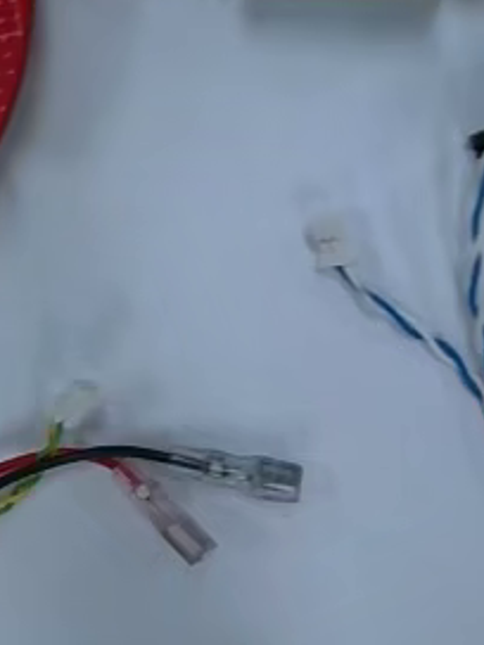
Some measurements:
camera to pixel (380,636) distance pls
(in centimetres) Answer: 17.4
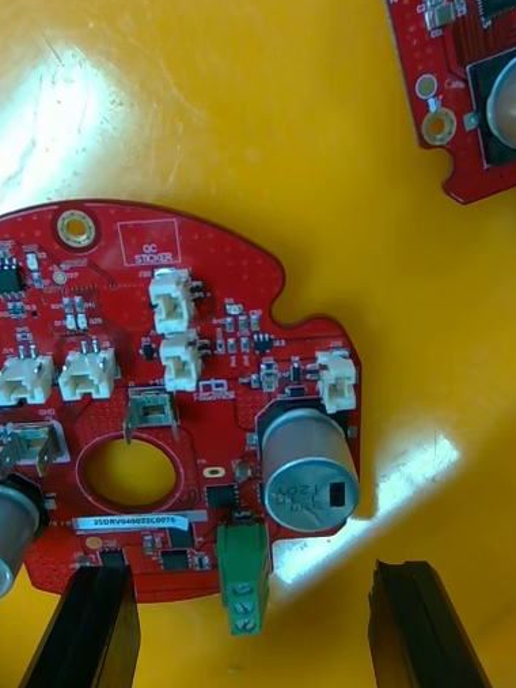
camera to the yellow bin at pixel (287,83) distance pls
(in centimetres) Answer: 9.3
